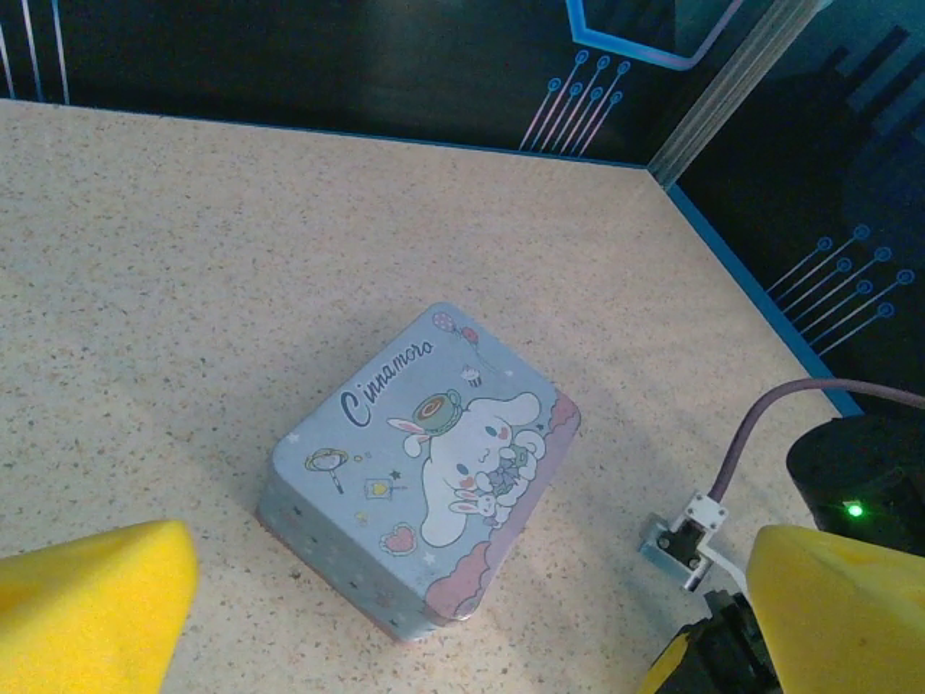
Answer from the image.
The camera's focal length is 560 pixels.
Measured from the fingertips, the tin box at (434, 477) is 219 millimetres away.
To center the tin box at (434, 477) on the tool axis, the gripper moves 20 millimetres to the left and 131 millimetres down.
